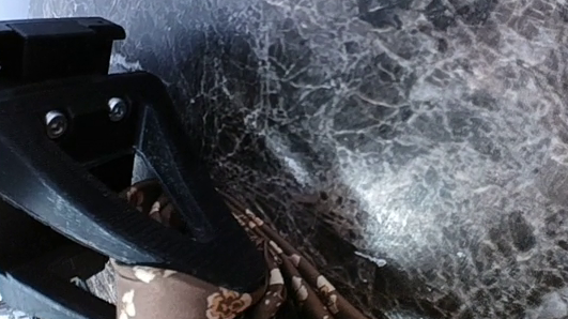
**Question:** How far left/right must the TCP travel to sit in line with the fabric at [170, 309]?
**Answer:** 2 cm left

